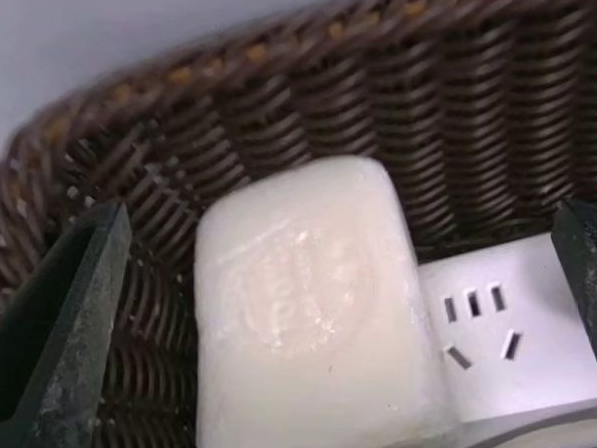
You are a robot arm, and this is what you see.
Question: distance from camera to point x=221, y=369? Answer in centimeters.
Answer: 15.6 cm

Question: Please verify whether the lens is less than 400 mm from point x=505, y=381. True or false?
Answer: true

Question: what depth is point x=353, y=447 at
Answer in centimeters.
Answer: 14.3 cm

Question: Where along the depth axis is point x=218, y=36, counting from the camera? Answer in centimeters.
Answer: 17.2 cm

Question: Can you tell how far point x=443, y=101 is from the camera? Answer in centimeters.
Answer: 18.2 cm

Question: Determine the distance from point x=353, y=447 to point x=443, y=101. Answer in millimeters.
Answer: 97 mm

